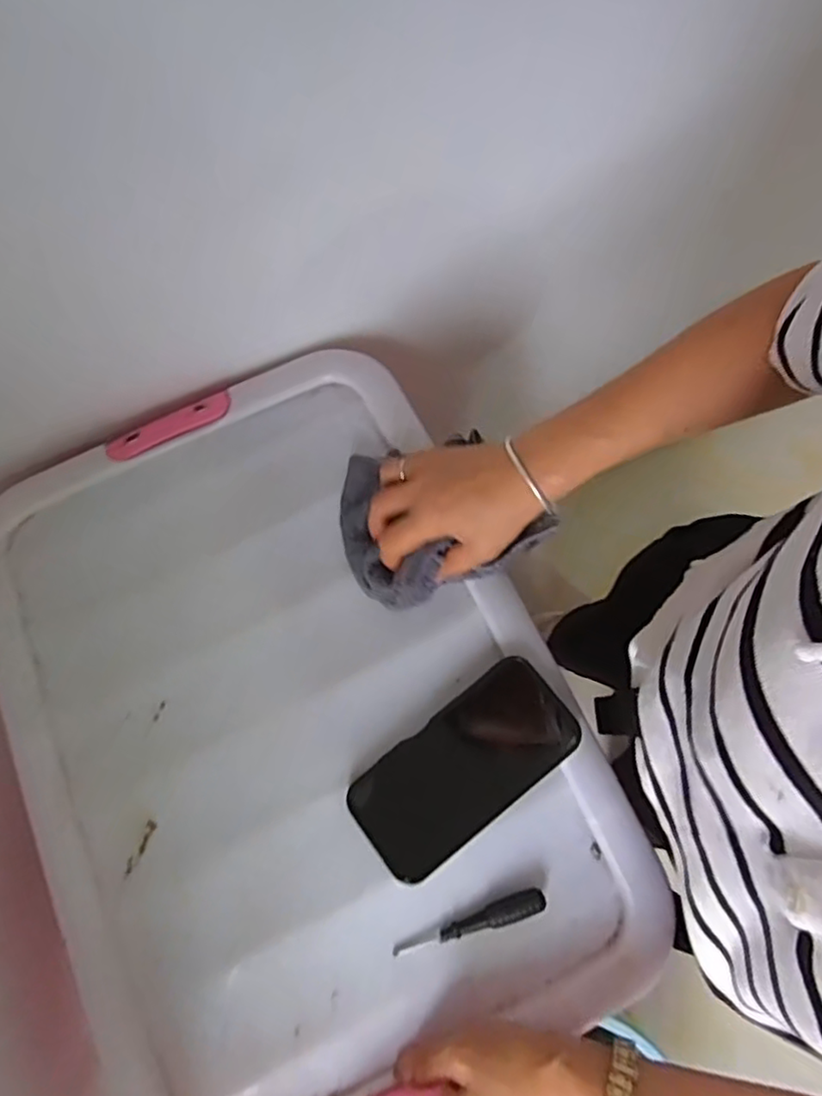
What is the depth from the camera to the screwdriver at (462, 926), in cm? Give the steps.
Edges: (393, 954), (545, 897)
Real size across the view ≈ 11.4 cm
Size in the image = √((545 - 393)² + (954 - 897)²) = 162 px
Focal length ≈ 630 px
Depth = focal length · real size / size in the image = 630 · 11.4 / 162 = 44.3 cm
